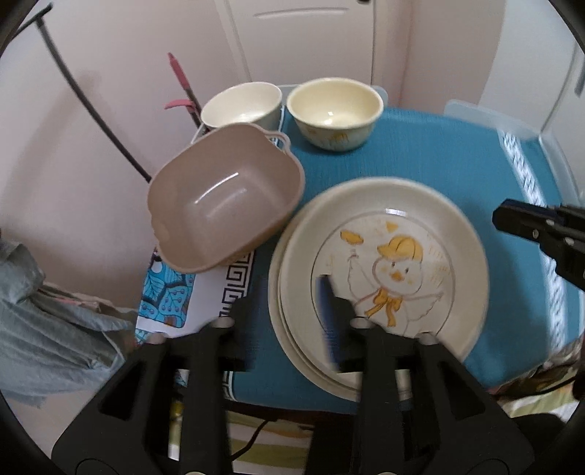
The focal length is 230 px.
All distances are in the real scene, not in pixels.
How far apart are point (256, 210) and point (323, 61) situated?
1.157 m

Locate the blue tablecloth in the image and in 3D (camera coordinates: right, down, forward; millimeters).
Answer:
(439, 157), at (228, -114, 280)

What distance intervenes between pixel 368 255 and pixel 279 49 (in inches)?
48.85

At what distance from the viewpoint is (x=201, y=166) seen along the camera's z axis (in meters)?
0.263

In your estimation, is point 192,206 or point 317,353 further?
point 192,206

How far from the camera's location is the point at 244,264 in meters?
0.242

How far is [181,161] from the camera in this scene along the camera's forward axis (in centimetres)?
24.5

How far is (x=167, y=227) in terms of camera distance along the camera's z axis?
23.2cm

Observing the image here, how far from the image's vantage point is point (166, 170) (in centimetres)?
23.6

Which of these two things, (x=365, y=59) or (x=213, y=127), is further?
(x=365, y=59)

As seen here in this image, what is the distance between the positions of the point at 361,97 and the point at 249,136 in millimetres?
164

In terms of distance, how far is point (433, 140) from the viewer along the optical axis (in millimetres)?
293

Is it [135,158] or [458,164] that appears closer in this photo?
[458,164]

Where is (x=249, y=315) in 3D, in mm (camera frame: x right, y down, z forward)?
(-17, 34, 84)

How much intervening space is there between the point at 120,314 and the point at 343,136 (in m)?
0.522

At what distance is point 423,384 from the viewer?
48 millimetres

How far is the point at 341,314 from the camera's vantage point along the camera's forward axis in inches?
3.33

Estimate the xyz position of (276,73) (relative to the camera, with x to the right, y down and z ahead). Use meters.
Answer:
(-0.086, -0.916, 1.070)
